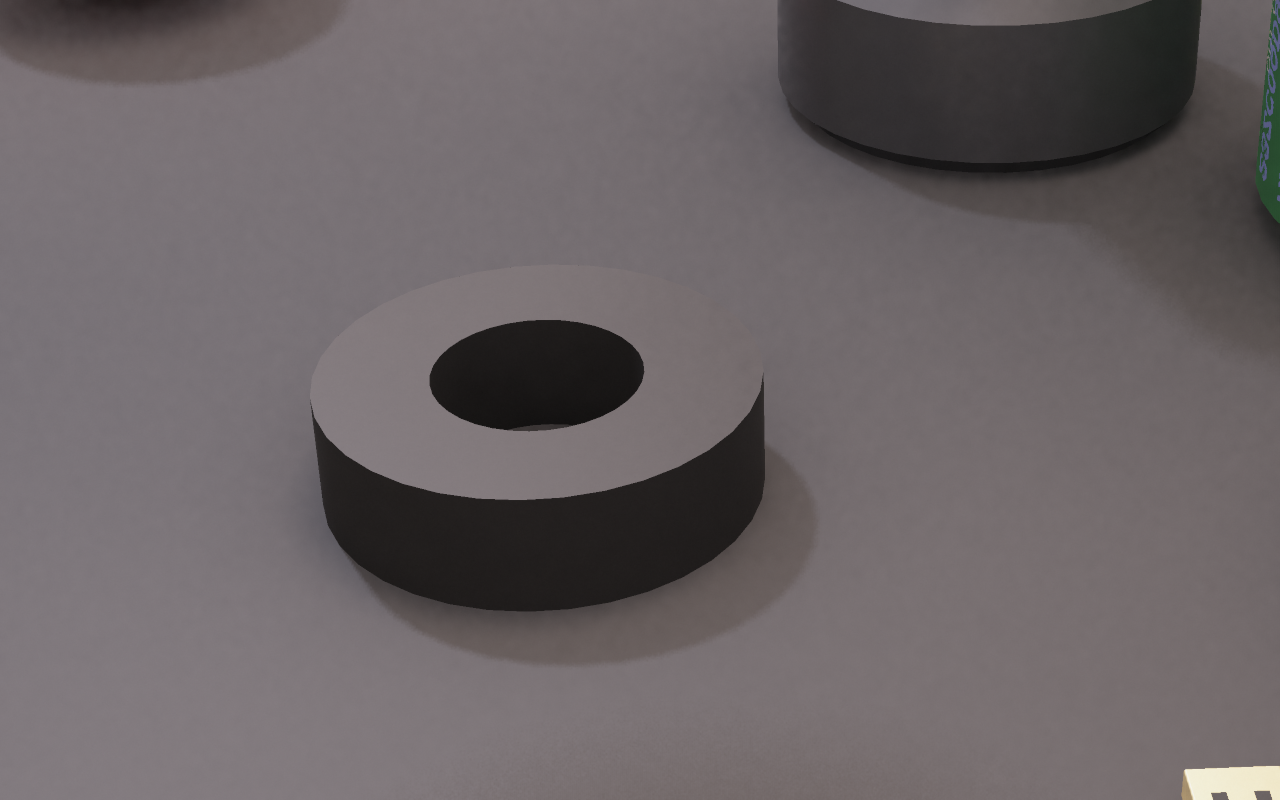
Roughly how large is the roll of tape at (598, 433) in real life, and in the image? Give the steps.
True span ≈ 6.5 cm
Opposite edges: (317, 451), (763, 424)
Span in the image = √((763 - 317)² + (451 - 424)²) = 447 px
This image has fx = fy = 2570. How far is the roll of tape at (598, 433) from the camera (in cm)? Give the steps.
Distance from the camera = focal length × true span / span in the image = 2570 × 6.5 / 447 = 37.4 cm
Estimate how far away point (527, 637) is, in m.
0.358
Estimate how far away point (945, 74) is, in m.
0.461
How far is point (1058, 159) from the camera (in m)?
0.470
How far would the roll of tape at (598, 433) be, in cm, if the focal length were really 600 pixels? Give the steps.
Distance from the camera = focal length × true span / span in the image = 600 × 6.5 / 447 = 8.7 cm
